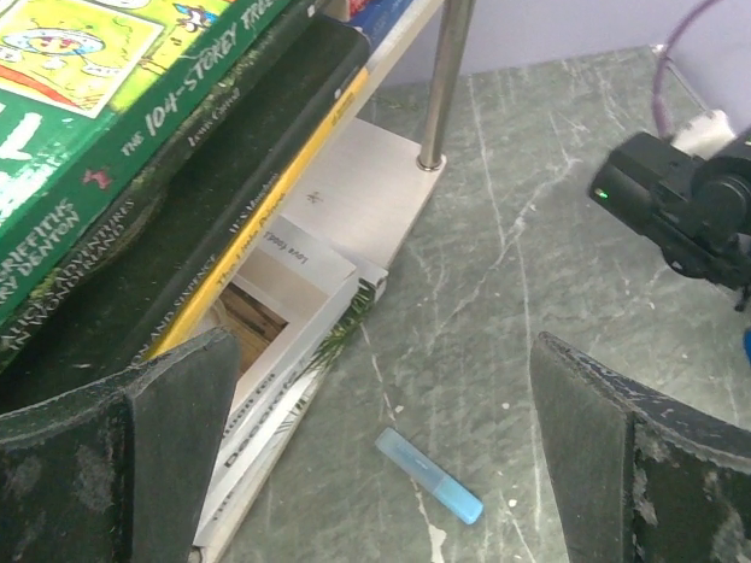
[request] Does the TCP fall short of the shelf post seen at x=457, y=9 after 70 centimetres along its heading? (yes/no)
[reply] No.
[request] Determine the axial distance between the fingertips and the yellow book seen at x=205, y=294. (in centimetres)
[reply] 3.6 centimetres.
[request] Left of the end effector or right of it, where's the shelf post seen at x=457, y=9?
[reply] Right.
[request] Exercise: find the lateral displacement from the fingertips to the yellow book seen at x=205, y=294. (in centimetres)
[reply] Left: 6.9 centimetres.
